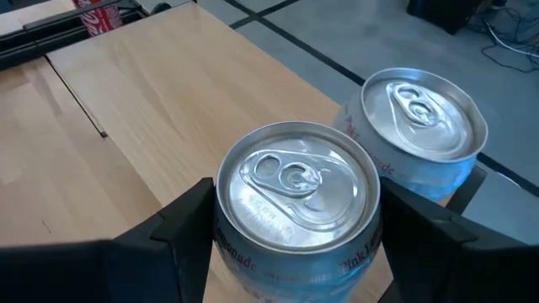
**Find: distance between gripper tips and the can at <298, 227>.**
26 mm

